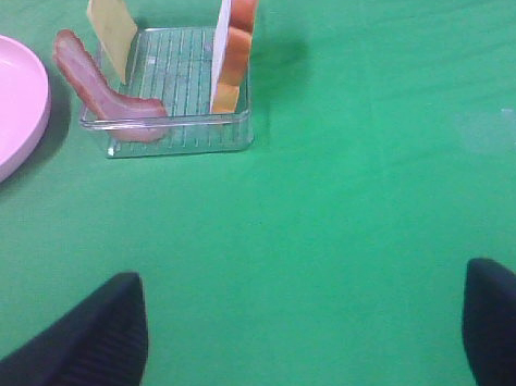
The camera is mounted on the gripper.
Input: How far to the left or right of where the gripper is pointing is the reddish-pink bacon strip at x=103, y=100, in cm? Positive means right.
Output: -14.8
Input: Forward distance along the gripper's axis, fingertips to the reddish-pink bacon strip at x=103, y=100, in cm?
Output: 33.0
